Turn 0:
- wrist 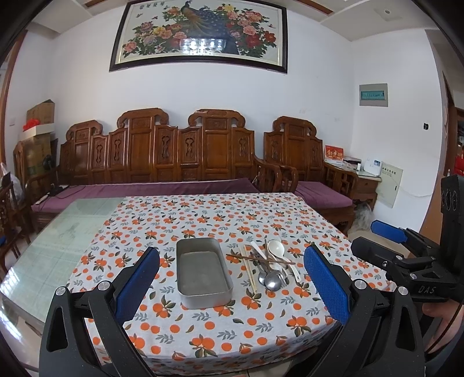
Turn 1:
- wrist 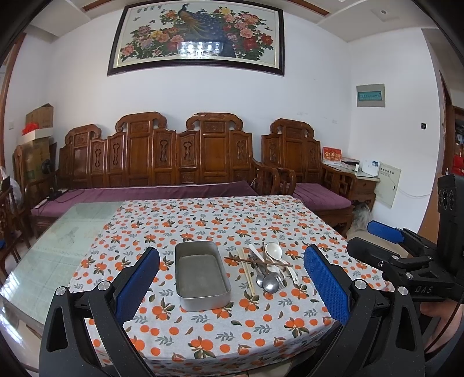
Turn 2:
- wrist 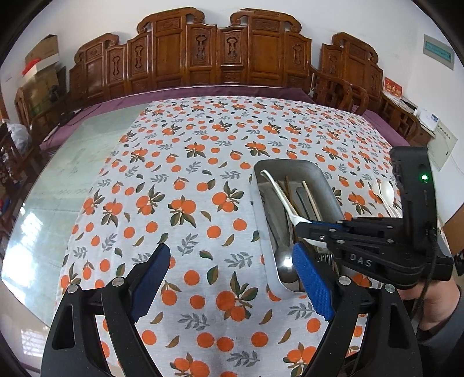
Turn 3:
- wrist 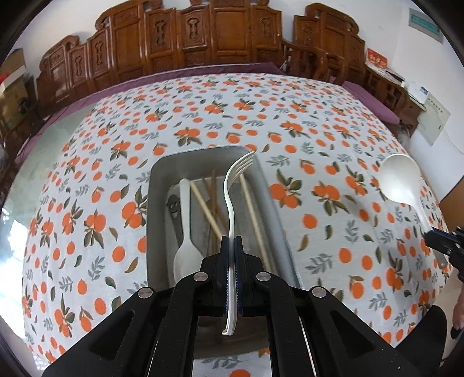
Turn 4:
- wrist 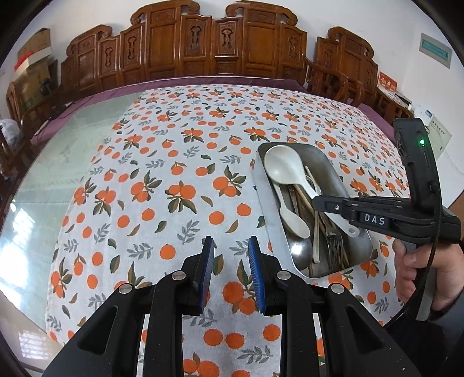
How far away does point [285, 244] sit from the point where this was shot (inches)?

7.0

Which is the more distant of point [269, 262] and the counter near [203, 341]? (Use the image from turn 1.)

point [269, 262]

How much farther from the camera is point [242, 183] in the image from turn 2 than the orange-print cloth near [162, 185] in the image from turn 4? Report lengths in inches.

2.1

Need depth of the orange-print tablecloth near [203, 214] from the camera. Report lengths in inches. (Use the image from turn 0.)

30.0

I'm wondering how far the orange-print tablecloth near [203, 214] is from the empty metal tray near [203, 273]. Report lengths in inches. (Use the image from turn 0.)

13.5

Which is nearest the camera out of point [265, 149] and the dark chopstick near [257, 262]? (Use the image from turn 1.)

dark chopstick near [257, 262]

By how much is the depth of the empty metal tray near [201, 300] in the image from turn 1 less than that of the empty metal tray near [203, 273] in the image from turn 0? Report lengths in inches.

4.7

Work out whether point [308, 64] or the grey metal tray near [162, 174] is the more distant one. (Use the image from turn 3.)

point [308, 64]

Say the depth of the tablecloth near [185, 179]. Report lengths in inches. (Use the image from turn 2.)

13.0

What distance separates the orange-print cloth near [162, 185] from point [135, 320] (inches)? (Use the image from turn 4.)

9.5

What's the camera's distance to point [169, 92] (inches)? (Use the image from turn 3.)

16.8

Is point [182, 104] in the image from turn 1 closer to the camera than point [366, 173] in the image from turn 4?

nope

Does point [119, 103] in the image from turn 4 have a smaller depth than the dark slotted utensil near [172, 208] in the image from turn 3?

nope

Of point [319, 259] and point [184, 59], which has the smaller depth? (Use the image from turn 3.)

point [319, 259]

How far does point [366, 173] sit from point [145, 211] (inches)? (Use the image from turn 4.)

18.4

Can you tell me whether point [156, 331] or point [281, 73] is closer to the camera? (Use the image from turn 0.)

point [156, 331]

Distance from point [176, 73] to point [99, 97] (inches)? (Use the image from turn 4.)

24.2

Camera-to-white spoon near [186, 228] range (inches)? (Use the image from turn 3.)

7.6

